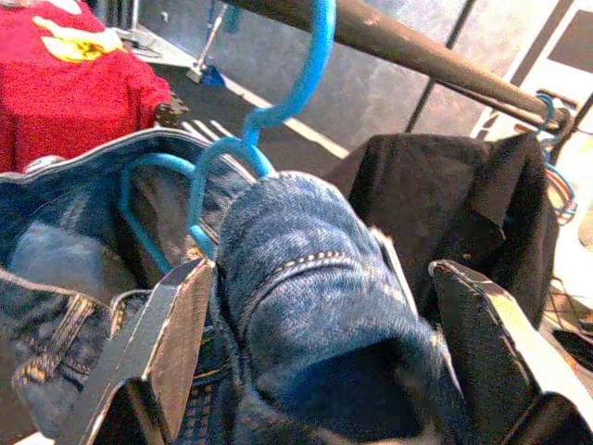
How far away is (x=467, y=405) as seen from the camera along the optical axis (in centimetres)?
8.5

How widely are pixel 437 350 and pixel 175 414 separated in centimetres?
6.0

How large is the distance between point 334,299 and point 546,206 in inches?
22.14

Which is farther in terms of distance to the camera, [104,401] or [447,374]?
[447,374]

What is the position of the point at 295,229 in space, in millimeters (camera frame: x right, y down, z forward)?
(-1, 3, 109)

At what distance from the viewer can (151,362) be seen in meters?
0.068

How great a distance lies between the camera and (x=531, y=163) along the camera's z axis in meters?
0.534

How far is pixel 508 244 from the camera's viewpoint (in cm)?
55.5

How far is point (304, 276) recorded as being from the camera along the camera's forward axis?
0.090m

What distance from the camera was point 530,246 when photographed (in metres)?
0.531

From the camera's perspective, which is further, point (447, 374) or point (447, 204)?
point (447, 204)

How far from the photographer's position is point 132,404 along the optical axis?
0.066m

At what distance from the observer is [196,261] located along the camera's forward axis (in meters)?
0.096

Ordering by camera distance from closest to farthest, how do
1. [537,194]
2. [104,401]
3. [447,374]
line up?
[104,401]
[447,374]
[537,194]

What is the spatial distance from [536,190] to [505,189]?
41 mm

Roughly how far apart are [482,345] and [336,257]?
3.9cm

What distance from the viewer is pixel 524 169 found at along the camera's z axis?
1.775 feet

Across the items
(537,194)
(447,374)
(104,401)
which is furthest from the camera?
(537,194)

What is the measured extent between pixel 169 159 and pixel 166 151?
0.012 metres

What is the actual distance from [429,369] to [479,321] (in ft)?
0.054

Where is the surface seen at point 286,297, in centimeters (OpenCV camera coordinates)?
(-0.3, 1.8, 8.9)

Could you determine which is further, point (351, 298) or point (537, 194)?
point (537, 194)

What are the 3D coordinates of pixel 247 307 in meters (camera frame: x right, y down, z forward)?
(-0.014, 0.023, 0.100)
